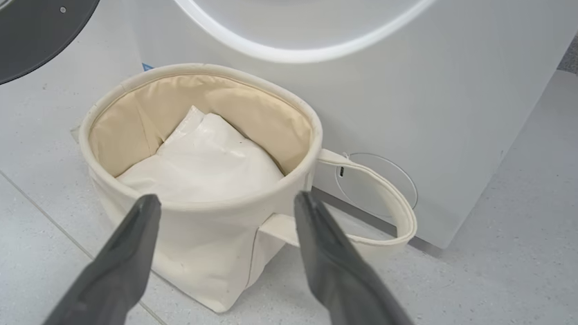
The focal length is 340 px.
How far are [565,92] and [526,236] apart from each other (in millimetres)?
445

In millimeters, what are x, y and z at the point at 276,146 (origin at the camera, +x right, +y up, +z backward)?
(-20, 23, -498)

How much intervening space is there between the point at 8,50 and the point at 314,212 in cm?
51.8

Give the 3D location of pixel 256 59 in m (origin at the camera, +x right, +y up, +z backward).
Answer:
(-0.046, 0.142, -0.465)

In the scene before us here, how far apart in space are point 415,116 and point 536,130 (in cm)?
47.5

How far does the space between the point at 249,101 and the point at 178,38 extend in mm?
172

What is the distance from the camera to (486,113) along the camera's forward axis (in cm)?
34.8

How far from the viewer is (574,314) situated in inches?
18.70

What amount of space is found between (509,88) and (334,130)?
193 mm

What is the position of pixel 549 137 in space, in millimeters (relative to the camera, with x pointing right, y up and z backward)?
(481, 48, -715)

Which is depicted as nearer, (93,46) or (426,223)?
(426,223)

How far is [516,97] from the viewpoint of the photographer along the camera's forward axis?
1.064 feet

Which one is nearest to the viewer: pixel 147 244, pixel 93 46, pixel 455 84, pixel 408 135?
pixel 147 244

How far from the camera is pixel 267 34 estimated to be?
1.488ft

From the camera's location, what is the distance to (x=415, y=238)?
0.52m

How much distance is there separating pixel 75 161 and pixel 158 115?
273mm

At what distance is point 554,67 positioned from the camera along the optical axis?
29.5 centimetres

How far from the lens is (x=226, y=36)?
0.48m

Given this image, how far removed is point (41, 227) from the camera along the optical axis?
1.701ft

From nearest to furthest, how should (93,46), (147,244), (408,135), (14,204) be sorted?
(147,244), (408,135), (14,204), (93,46)

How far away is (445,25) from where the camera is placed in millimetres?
317

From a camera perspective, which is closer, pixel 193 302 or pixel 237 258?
pixel 237 258

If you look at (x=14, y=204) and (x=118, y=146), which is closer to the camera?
(x=118, y=146)
